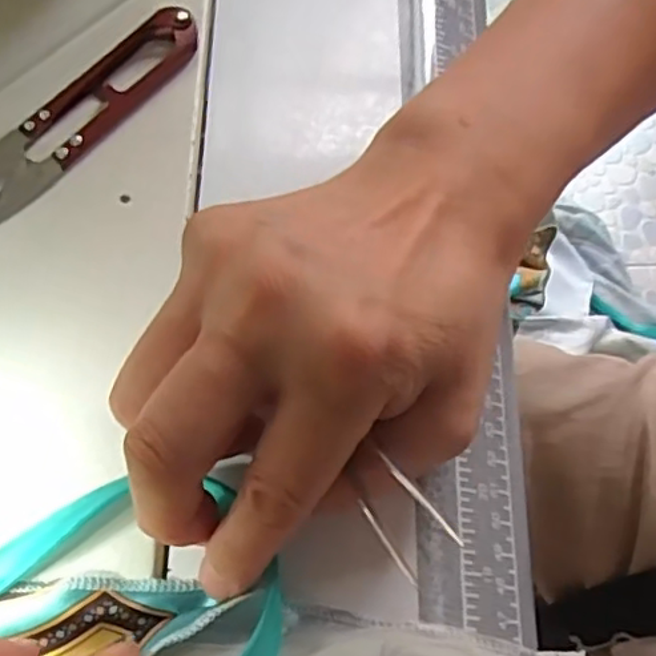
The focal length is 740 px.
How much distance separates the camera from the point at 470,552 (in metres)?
0.23

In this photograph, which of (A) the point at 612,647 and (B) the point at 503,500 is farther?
(A) the point at 612,647

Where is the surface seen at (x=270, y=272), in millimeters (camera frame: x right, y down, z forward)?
(-14, -13, 178)

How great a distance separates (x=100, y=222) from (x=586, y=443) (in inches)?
11.56

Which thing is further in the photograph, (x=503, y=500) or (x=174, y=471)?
(x=503, y=500)

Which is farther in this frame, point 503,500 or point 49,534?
point 503,500

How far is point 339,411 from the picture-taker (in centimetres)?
17.4

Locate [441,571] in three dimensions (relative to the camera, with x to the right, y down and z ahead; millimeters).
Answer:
(33, 73, 221)

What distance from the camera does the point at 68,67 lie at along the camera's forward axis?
0.29 m

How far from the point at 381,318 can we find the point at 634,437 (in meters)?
0.30

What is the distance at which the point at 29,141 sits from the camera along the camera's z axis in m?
0.27

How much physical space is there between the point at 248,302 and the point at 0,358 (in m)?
0.11

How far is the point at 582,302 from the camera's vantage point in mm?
985

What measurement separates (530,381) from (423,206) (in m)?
0.25

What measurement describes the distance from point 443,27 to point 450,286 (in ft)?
0.52

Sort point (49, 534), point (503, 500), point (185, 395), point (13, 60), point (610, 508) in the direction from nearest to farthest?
point (185, 395) → point (49, 534) → point (503, 500) → point (13, 60) → point (610, 508)

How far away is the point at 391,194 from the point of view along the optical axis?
8.60 inches

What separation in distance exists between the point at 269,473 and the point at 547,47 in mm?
164

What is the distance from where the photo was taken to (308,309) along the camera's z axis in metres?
0.17

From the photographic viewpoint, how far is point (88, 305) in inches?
9.83

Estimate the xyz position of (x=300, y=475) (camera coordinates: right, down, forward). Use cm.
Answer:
(-0.7, 3.7, 18.1)

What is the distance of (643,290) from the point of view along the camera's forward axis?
1107 mm

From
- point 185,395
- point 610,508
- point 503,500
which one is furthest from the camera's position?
point 610,508
